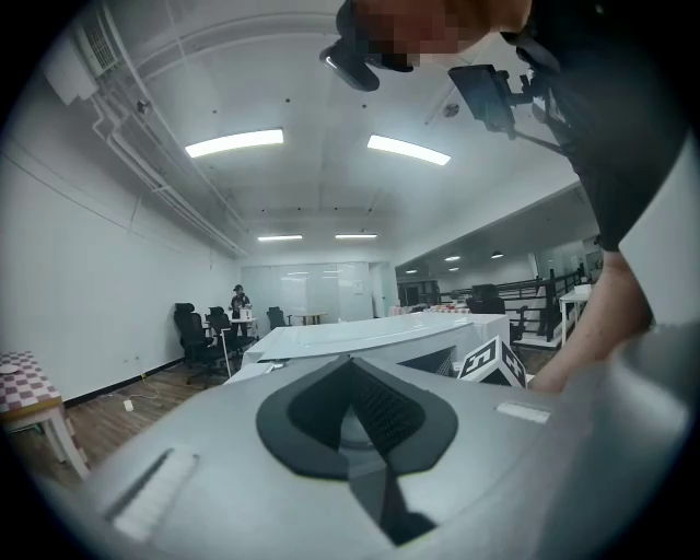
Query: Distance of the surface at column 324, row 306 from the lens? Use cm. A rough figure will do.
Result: 573
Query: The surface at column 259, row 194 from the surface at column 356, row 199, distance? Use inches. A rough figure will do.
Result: 104
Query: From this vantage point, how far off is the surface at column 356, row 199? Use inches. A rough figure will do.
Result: 178
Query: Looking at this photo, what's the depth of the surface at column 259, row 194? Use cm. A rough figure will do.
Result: 369
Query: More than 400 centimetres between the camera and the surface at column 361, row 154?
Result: No
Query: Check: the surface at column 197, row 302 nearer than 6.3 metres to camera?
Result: Yes
